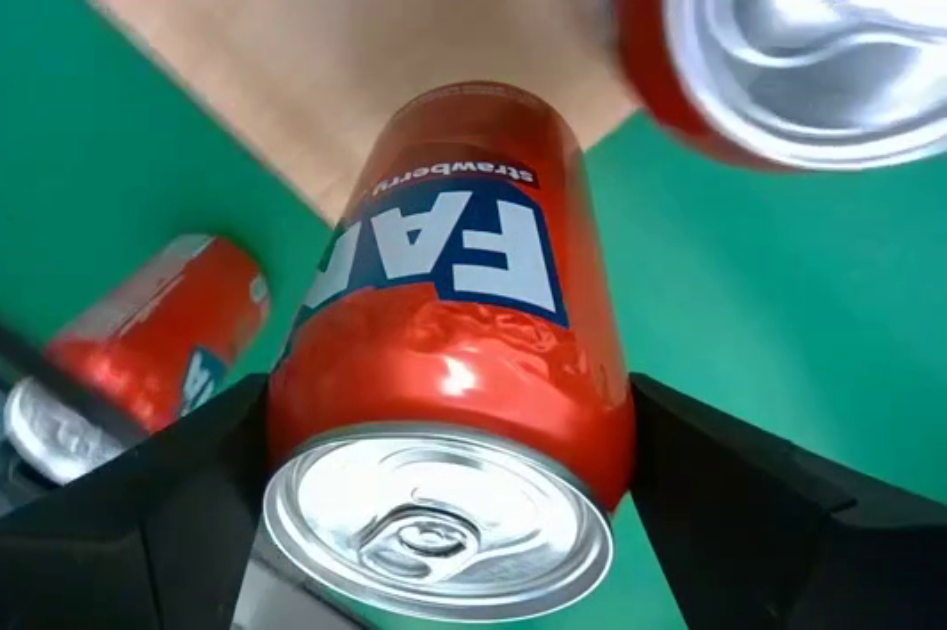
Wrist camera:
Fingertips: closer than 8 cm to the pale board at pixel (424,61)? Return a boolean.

false

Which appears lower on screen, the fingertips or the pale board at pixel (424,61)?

the fingertips

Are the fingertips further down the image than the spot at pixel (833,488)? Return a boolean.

false

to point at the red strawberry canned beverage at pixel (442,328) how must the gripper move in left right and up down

left 0.5 cm, then up 2.3 cm

